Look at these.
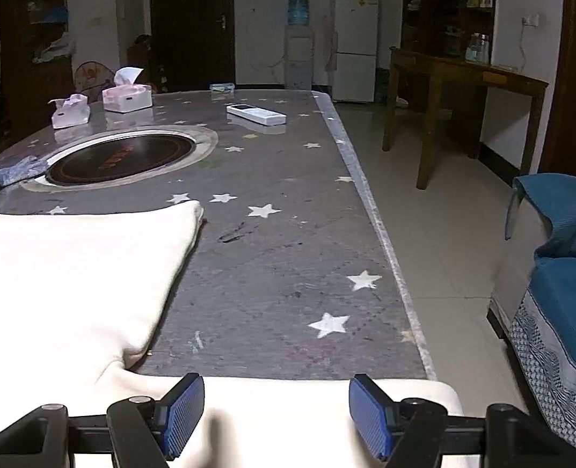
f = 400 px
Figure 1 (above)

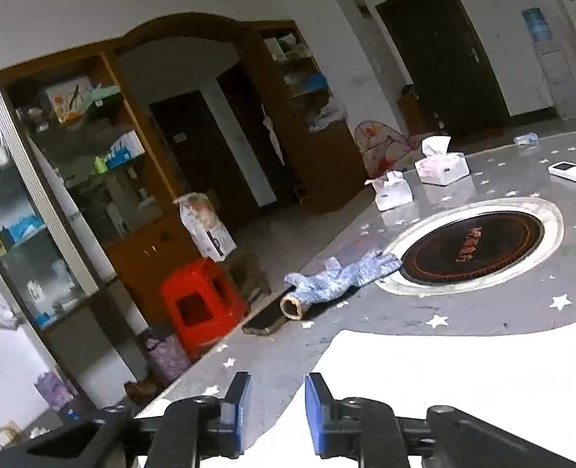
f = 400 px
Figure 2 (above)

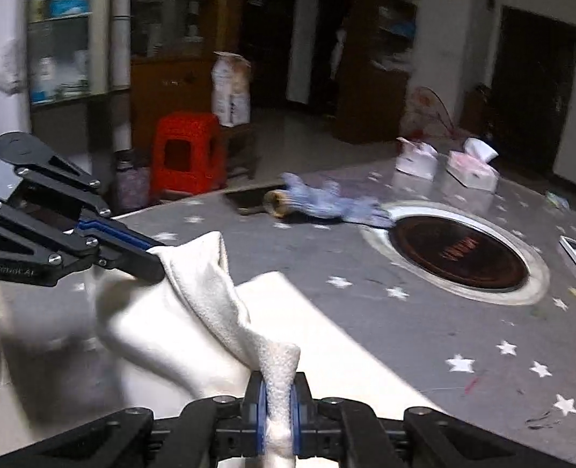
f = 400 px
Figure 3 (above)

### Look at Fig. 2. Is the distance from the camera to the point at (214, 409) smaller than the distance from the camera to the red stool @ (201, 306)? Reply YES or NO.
YES

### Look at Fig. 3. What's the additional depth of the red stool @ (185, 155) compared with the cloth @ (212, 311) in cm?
194.0

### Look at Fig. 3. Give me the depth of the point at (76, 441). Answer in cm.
6.7

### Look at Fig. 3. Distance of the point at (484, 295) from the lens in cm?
46.4

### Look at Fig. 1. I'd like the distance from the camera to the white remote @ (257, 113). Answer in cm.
70.4

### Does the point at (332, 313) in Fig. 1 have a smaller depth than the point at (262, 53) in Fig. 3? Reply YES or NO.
YES

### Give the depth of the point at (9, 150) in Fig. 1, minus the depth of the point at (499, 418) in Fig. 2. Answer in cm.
43.7

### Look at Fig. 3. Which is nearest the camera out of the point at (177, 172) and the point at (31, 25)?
point at (31, 25)

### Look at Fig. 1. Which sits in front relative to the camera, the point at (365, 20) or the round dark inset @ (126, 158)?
round dark inset @ (126, 158)

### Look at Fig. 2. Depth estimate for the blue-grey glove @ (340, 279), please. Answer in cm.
61.1

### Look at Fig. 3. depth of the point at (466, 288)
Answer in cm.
47.6

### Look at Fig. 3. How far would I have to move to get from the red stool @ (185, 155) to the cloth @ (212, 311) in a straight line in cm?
206.3

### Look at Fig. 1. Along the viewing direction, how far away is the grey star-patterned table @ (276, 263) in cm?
30.0

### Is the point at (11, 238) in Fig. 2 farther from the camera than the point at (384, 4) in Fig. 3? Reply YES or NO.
NO

